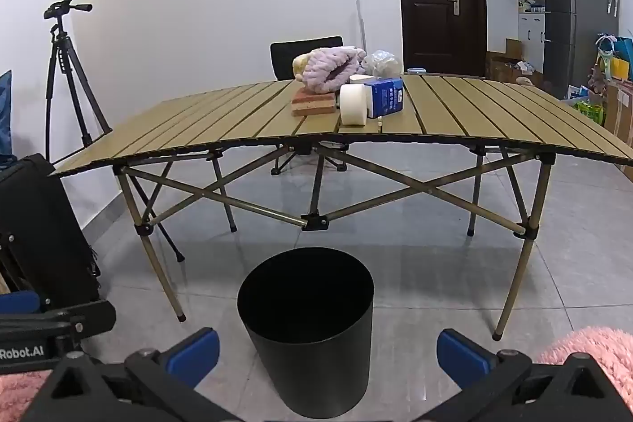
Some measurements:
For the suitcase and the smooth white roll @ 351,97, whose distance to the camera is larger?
The suitcase.
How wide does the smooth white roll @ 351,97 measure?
Approximately 0.037m.
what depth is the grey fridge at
Approximately 1.753m.
